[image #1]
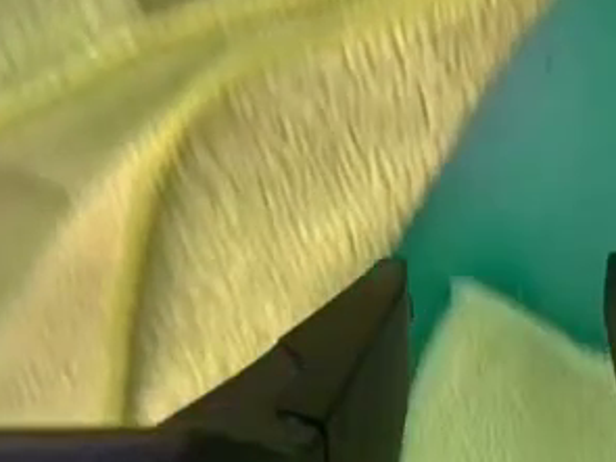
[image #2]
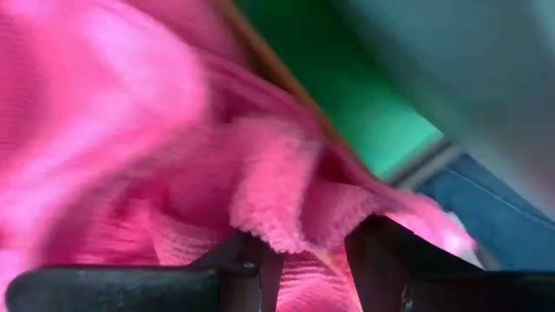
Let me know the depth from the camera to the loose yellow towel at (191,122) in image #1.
Relative to the camera, the loose yellow towel at (191,122) in image #1 sits at a depth of 0.118 meters.
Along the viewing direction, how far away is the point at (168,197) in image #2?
The point at (168,197) in image #2 lies at roughly 0.130 meters from the camera.
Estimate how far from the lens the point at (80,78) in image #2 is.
Along the camera's viewing axis, the point at (80,78) in image #2 is 0.127 meters out.
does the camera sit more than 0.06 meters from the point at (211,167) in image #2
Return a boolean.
True
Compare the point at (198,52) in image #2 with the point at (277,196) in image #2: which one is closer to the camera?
Measured from the camera, the closer of the point at (198,52) in image #2 and the point at (277,196) in image #2 is the point at (277,196) in image #2.
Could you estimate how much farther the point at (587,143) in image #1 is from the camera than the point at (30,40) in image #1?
Relative to the camera, the point at (587,143) in image #1 is deeper than the point at (30,40) in image #1 by 0.024 meters.
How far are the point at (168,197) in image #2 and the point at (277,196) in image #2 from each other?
The segment joining the point at (168,197) in image #2 and the point at (277,196) in image #2 has a length of 0.060 meters.
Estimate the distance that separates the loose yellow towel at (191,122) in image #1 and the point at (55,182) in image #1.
The loose yellow towel at (191,122) in image #1 and the point at (55,182) in image #1 are 0.027 meters apart.
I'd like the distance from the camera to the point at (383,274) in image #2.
The depth of the point at (383,274) in image #2 is 0.067 meters.
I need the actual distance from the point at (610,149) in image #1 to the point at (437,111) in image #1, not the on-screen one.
In the real scene, the point at (610,149) in image #1 and the point at (437,111) in image #1 are separated by 0.047 meters, point to point.
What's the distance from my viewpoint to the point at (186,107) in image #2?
Seen from the camera, the point at (186,107) in image #2 lies at a depth of 0.121 meters.
